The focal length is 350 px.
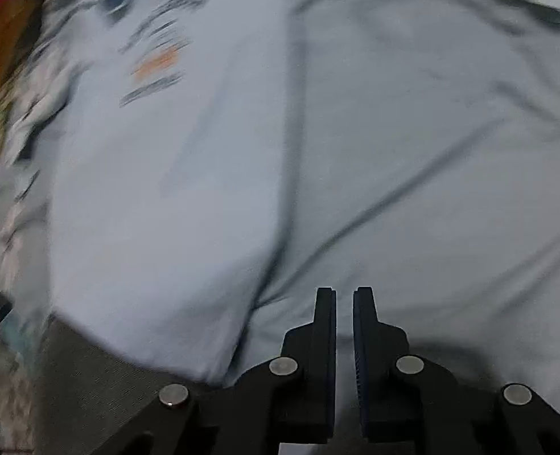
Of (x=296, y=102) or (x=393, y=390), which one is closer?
(x=393, y=390)

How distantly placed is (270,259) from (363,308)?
11.7 centimetres

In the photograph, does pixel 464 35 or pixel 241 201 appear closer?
pixel 464 35

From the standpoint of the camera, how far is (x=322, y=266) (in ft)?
0.656

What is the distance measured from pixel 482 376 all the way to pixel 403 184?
0.114m

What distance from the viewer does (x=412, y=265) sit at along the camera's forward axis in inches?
6.91

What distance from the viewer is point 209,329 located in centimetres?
22.6

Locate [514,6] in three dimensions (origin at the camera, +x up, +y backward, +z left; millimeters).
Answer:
(135, -144, -137)

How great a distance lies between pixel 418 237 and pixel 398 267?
0.019 meters

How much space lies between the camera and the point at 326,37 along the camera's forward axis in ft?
0.703

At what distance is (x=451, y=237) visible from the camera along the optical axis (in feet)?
0.546

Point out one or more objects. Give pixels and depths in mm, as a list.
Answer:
- grey-blue bedsheet [512, 187]: 152 mm
- light-blue T-shirt [170, 187]: 270 mm

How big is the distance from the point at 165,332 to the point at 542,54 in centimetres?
30.8

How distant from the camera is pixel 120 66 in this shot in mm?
345

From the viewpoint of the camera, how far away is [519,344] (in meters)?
0.141

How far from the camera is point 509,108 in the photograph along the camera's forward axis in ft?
0.501

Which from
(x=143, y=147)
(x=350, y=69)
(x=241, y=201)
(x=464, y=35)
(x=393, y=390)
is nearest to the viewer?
(x=393, y=390)

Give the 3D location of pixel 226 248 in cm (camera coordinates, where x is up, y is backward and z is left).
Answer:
(-1.4, -23.3, 3.6)
